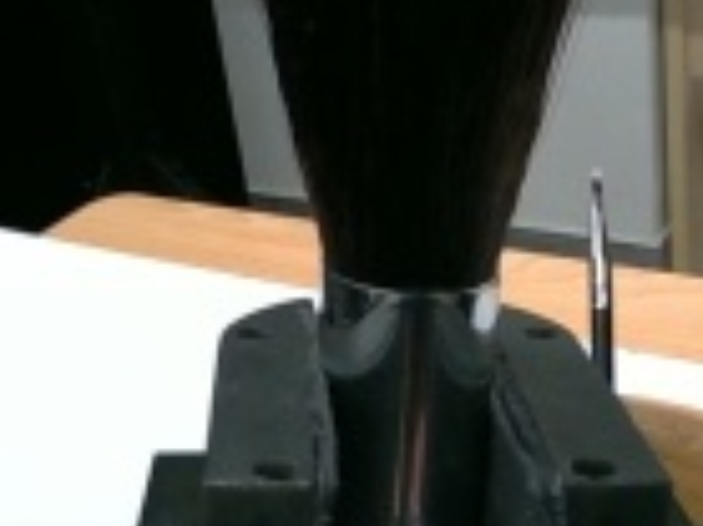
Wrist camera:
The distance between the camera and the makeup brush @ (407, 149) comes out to 80 mm.
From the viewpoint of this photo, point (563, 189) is 1630 mm away.
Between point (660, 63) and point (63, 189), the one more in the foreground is point (660, 63).
